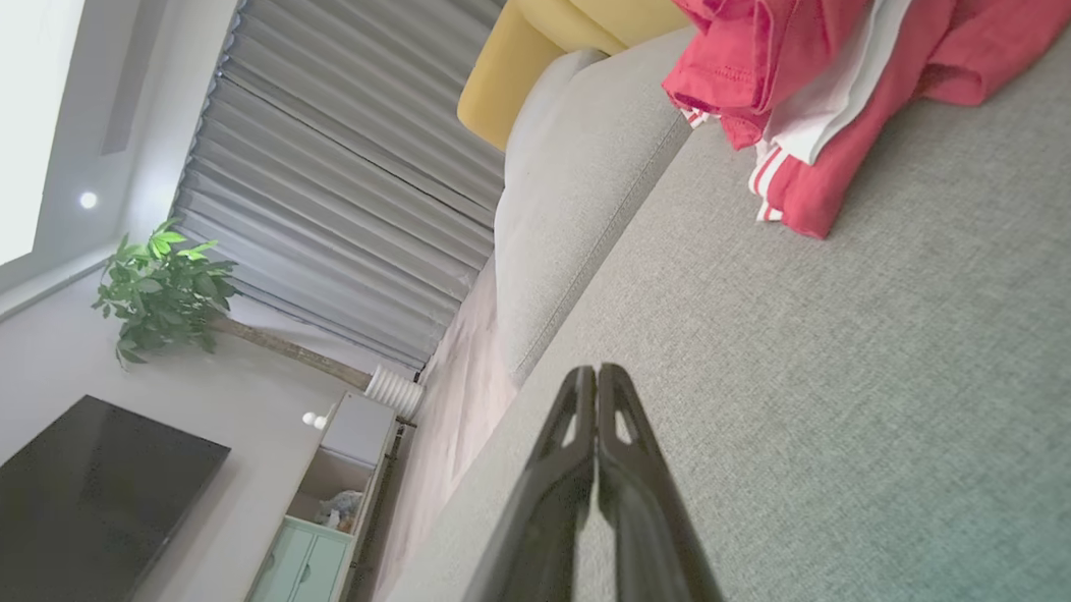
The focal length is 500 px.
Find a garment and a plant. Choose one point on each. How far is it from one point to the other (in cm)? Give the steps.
Garment: at (836, 46), depth ≈ 16.4 cm
Plant: at (163, 290), depth ≈ 277.4 cm
Difference in the image plane ≈ 250.5 cm
Depth difference = 277.4 − 16.4 = 261.0 cm
Total distance = √(difference in the image plane² + depth difference²) = √(250.5² + 261.0²) = 361.8 cm
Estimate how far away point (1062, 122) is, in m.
0.136
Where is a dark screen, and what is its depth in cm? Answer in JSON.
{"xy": [62, 513], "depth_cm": 191.8}
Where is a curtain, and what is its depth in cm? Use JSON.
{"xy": [347, 139], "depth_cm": 334.2}
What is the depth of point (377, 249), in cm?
371.7
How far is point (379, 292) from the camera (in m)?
3.878
